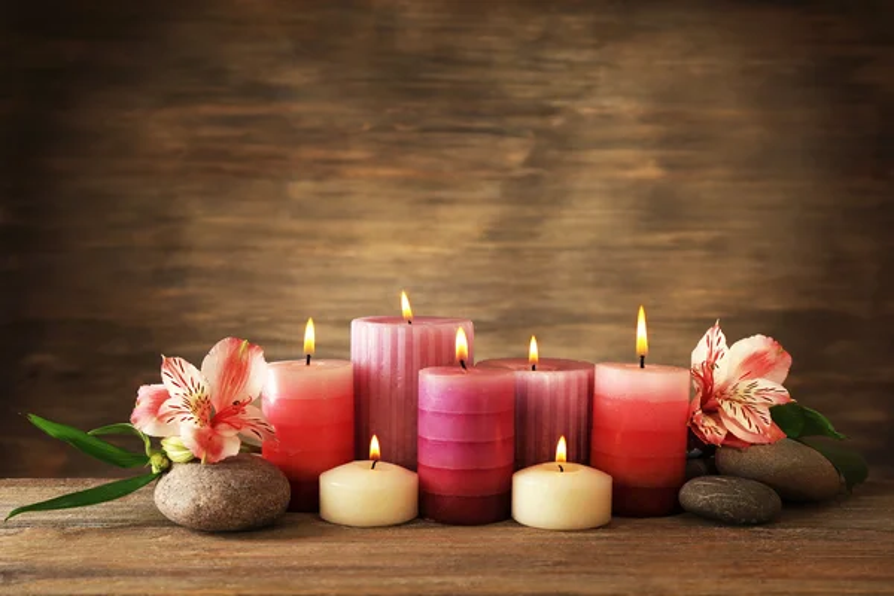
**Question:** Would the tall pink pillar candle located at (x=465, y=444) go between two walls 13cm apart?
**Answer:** yes

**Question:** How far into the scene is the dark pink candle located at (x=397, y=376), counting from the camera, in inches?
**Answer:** 36in

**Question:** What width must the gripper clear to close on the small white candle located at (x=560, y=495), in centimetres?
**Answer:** 6cm

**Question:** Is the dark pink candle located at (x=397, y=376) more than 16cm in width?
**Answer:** no

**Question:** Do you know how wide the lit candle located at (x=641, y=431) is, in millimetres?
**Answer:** 59mm

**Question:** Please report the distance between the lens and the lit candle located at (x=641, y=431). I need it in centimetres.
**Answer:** 88cm

